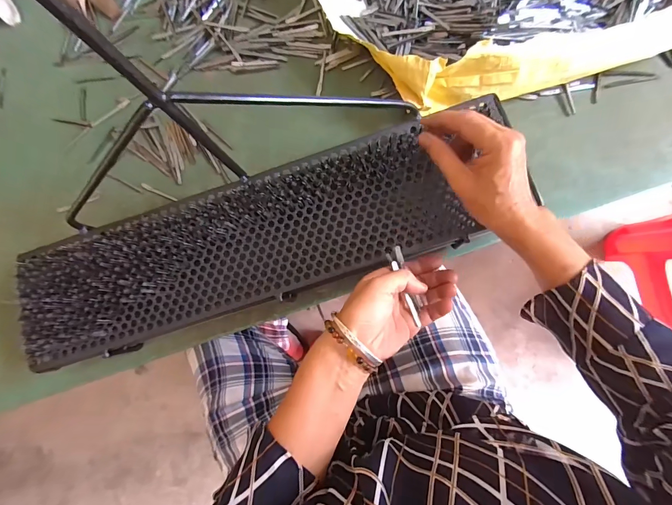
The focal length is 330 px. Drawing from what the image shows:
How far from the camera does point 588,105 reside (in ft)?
1.357

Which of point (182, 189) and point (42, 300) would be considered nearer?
point (42, 300)

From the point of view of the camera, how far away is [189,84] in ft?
1.621

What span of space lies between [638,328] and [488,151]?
0.614ft

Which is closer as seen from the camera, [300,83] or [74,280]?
[74,280]

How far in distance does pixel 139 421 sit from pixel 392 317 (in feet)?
3.675

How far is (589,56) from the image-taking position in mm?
389

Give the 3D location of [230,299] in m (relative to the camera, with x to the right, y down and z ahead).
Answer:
(-0.118, 0.052, 0.380)

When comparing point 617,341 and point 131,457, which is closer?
point 617,341

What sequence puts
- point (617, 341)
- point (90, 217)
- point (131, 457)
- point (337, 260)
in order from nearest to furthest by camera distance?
point (617, 341) < point (337, 260) < point (90, 217) < point (131, 457)

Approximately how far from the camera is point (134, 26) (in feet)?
1.721

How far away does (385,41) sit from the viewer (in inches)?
17.25

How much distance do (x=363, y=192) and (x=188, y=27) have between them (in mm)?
396

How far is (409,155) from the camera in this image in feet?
1.211

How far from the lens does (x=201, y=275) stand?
0.387 metres

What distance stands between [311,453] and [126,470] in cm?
116.7

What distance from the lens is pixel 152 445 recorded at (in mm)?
1077

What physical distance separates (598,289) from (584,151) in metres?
0.241

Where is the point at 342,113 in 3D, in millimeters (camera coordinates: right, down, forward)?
(10, -197, 467)

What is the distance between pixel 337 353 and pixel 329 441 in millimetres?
79

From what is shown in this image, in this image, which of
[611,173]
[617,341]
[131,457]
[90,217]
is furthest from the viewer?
[131,457]

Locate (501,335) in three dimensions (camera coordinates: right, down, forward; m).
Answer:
(0.513, 0.256, 1.000)

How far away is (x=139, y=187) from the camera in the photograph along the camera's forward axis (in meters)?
0.484
